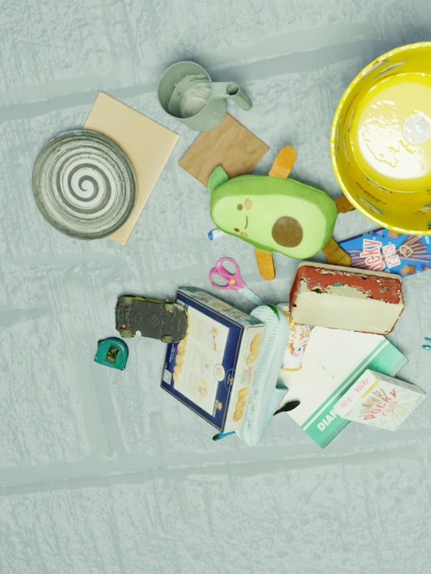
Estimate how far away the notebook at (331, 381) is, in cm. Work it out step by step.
Edges: (387, 339), (301, 428)
Real size across the view ≈ 20.5 cm
Apparent size = √((387 - 301)² + (428 - 339)²) = 124 px
Focal length ≈ 730 px
Depth = focal length × real size / apparent size = 730 × 20.5 / 124 = 120.7 cm
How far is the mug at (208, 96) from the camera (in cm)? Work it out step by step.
Edges: (166, 69), (249, 110)
Real size across the view ≈ 13.7 cm
Apparent size = √((249 - 166)² + (110 - 69)²) = 93 px
Depth = focal length × real size / apparent size = 730 × 13.7 / 93 = 107.5 cm
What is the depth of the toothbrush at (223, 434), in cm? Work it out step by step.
Edges: (213, 440), (299, 401)
Real size across the view ≈ 16.1 cm
Apparent size = √((299 - 213)² + (440 - 401)²) = 94 px
Depth = focal length × real size / apparent size = 730 × 16.1 / 94 = 125.0 cm
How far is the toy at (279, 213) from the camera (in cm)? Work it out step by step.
Edges: (209, 208), (352, 208)
Real size across the view ≈ 21.7 cm
Apparent size = 352 - 209 = 143 px
Depth = focal length × real size / apparent size = 730 × 21.7 / 143 = 110.8 cm
